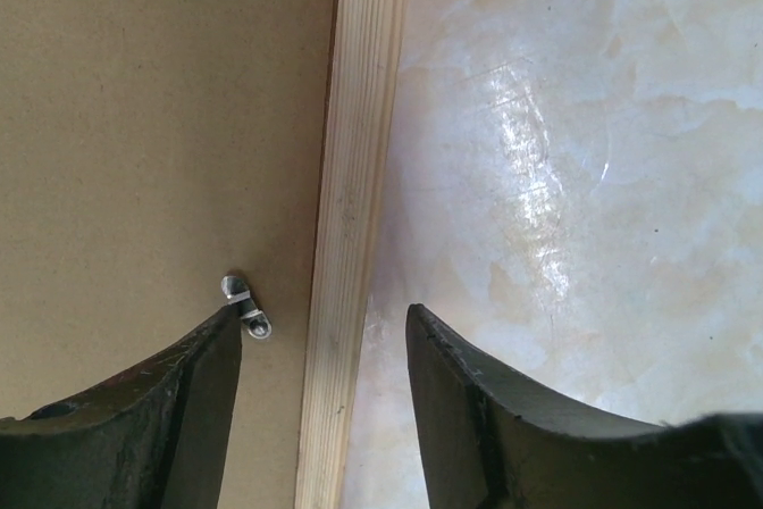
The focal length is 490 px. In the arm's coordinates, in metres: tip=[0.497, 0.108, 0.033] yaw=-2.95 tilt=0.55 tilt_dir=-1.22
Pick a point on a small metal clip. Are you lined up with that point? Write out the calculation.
Small metal clip: pixel (237, 292)
Where the gripper would land: (326, 300)
Error right in the image ≈ -0.029 m
Error up in the image ≈ 0.003 m
Image right, in the arm's axes = (cos(yaw), sin(yaw)) = (cos(-2.95), sin(-2.95)) = (-0.982, -0.190)
Image up, in the arm's axes = (-sin(yaw), cos(yaw)) = (0.190, -0.982)
Move = error right * image right + error up * image up = -0.029 * (-0.982, -0.190) + 0.003 * (0.190, -0.982) = (0.029, 0.003) m
Target = tip + move = (0.497, 0.108) + (0.029, 0.003) = (0.526, 0.111) m
Distance to move = sqrt(0.029^2 + 0.003^2) = 0.029 m
Lined up (within 0.02 m)? 0.029 >= 0.02, so no
